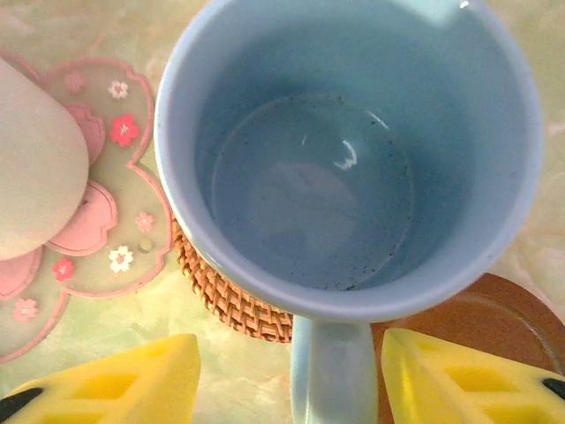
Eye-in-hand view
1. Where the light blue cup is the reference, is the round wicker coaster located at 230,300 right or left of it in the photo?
left
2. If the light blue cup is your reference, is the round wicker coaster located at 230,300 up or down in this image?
down
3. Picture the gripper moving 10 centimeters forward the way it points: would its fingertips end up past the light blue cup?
yes
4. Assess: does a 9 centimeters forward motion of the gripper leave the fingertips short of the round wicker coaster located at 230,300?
no
